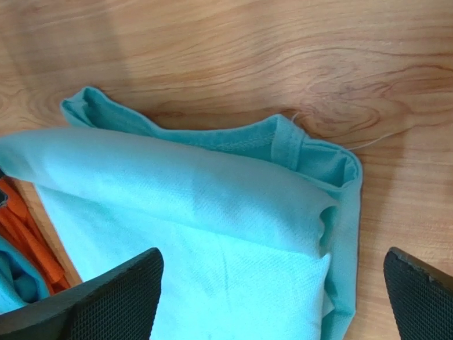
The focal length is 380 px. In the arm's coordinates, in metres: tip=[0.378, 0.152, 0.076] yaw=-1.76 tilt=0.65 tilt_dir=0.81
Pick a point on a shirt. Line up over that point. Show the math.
Shirt: pixel (207, 252)
Going straight down, the gripper lands at: (284, 242)
Offset right in the picture ≈ -0.063 m
Offset up in the picture ≈ -0.043 m
Picture right, in the arm's axes = (cos(yaw), sin(yaw)) = (cos(-1.76), sin(-1.76)) = (-0.188, -0.982)
Picture up, in the arm's axes = (-sin(yaw), cos(yaw)) = (0.982, -0.188)
Move = offset right * picture right + offset up * picture up = -0.063 * (-0.188, -0.982) + (-0.043) * (0.982, -0.188) = (-0.030, 0.070) m
Target = tip + move = (0.378, 0.152) + (-0.030, 0.070) = (0.348, 0.222) m
Distance to move = sqrt((-0.030)^2 + 0.070^2) = 0.076 m
Lined up to begin with (within 0.02 m)? 0.076 >= 0.02, so no
